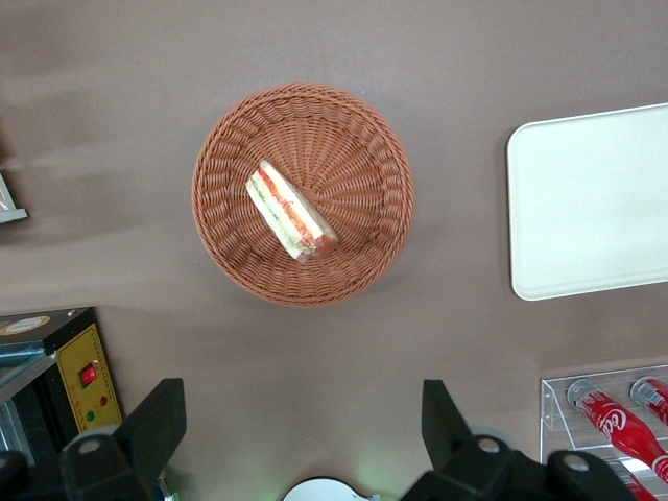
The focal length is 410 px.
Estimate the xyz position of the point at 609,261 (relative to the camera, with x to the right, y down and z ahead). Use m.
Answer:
(0.418, 0.008, 0.617)

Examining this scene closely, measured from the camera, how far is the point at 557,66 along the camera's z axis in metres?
0.547

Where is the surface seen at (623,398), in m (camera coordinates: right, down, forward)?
(0.475, 0.235, 0.666)

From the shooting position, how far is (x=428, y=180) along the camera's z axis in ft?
1.910

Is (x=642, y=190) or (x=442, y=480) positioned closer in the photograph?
(x=442, y=480)

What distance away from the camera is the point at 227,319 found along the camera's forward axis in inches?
24.75

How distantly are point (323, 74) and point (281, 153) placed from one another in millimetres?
120

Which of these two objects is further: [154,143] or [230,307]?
[230,307]

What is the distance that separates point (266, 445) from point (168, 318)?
0.273 metres

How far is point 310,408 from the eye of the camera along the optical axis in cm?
67.2

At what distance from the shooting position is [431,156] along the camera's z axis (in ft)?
1.882

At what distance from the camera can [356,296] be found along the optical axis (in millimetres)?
624

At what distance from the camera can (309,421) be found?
0.678m

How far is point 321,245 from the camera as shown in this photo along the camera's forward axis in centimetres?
47.3

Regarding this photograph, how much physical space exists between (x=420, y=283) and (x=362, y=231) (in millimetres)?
125

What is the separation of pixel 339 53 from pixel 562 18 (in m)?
0.298

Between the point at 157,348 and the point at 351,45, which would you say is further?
the point at 157,348

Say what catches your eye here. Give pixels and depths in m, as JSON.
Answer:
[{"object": "basket", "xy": [360, 140], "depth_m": 0.552}, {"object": "tray", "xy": [595, 209], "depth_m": 0.597}, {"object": "sandwich", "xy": [289, 212], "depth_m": 0.491}]
